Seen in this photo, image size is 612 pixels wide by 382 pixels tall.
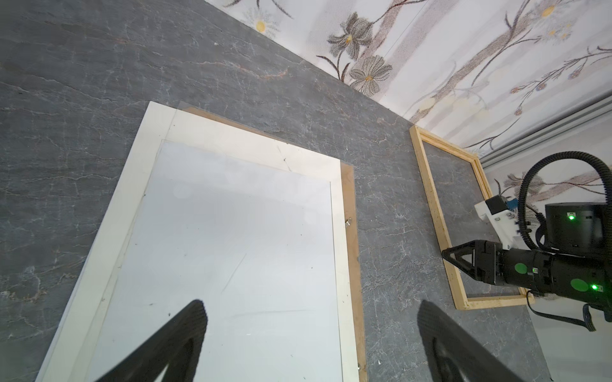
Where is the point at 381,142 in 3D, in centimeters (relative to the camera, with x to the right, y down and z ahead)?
(16.7, -10.5, 52.1)

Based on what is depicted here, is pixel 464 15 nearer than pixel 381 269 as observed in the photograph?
No

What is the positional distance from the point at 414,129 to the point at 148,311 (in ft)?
2.138

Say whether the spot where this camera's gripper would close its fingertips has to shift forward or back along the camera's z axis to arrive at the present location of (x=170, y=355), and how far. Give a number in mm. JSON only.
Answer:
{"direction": "back", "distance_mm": 17}

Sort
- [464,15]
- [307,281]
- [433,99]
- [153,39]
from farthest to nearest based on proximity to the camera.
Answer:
[433,99], [464,15], [153,39], [307,281]

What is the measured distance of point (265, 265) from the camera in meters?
0.277

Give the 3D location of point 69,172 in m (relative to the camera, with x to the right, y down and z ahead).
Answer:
(-0.250, -0.016, 0.219)

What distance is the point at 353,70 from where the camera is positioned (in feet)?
1.809

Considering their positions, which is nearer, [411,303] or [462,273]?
[411,303]

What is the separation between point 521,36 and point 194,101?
0.702 m

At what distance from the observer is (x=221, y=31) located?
39.8cm

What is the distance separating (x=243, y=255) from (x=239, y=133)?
0.173 meters

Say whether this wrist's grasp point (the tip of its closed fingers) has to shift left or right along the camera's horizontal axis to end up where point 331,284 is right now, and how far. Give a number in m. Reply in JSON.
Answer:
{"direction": "right", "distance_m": 0.027}

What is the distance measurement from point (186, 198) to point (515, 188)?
3.187 ft

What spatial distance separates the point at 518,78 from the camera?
1.854ft

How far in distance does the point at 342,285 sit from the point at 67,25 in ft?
1.597

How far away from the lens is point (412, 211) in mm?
478

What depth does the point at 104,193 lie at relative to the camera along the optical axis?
0.741ft

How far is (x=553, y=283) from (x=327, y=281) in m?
0.320

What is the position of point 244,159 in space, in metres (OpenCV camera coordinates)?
(-0.102, -0.041, 0.318)

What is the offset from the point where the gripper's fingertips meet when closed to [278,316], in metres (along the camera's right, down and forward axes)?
(-0.042, 0.095, 0.166)

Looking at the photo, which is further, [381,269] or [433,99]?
[433,99]

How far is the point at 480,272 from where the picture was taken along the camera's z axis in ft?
1.205

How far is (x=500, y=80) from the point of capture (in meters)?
0.570

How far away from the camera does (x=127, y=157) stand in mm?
249

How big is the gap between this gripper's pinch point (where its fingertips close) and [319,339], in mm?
222

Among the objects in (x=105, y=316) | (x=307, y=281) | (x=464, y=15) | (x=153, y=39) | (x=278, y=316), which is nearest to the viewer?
(x=105, y=316)
